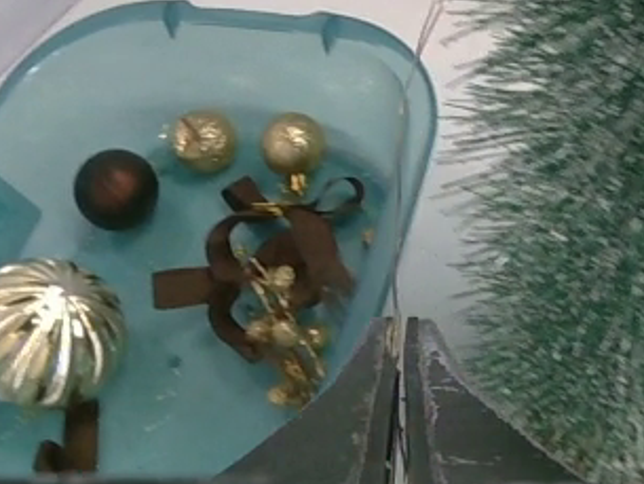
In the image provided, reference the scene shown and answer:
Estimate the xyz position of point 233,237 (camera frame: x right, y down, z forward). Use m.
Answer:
(-0.049, -0.002, 0.475)

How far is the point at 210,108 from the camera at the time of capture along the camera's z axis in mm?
510

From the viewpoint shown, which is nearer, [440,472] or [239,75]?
[440,472]

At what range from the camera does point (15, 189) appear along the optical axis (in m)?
0.478

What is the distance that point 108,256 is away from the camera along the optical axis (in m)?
0.497

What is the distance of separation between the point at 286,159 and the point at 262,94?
46 millimetres

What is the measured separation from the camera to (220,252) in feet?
1.491

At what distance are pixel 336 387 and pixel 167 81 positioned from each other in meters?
0.423

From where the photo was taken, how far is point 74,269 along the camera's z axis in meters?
0.431

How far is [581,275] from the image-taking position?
0.809 ft

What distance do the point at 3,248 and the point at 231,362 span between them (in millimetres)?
144

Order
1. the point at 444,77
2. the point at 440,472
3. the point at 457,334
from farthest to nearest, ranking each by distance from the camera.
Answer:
1. the point at 444,77
2. the point at 457,334
3. the point at 440,472

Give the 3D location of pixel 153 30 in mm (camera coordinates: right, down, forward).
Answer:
(-97, -123, 490)

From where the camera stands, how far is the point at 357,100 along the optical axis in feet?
1.507

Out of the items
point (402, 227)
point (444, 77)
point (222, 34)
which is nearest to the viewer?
point (402, 227)

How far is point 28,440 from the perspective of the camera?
1.462 feet

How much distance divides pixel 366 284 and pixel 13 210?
22.8 centimetres

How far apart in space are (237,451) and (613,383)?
0.212m

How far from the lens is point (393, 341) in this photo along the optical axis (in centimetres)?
13.4

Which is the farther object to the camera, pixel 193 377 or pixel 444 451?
pixel 193 377

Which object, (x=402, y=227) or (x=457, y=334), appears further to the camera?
(x=457, y=334)

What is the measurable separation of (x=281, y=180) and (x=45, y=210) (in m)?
0.137

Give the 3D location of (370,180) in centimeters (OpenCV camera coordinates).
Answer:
(2.9, -3.5, 47.8)
